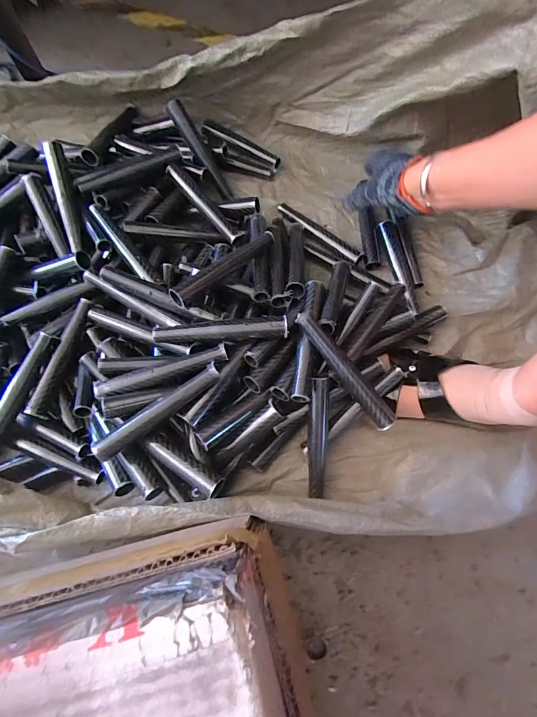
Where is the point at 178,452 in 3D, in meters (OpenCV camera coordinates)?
(-0.095, 0.099, 0.395)

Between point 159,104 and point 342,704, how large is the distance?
0.827m

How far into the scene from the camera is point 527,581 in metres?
0.427

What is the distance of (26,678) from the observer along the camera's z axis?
15.5cm

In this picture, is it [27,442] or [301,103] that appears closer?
[27,442]

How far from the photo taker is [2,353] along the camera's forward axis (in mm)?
431

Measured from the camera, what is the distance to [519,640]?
407 millimetres

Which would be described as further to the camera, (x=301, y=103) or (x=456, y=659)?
(x=301, y=103)

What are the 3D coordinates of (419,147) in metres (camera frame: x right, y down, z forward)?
(0.211, -0.294, 0.521)

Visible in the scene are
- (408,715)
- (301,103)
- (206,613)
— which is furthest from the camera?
(301,103)

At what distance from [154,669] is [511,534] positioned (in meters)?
0.443

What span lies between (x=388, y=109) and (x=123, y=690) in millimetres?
584

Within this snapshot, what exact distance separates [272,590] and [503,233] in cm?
55.9

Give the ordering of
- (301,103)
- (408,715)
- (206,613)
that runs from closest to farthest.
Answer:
(206,613) → (408,715) → (301,103)

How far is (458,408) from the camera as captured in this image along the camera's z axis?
1.359ft

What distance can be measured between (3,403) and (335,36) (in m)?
0.567

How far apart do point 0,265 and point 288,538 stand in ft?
1.623

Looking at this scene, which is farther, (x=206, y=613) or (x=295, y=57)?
(x=295, y=57)

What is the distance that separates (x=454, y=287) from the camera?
1.738 feet

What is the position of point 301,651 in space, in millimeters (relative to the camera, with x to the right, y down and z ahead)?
(36, 314, 400)

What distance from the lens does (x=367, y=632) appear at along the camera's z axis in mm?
410

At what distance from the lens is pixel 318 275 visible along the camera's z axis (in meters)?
0.539

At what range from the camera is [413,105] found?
1.492 feet
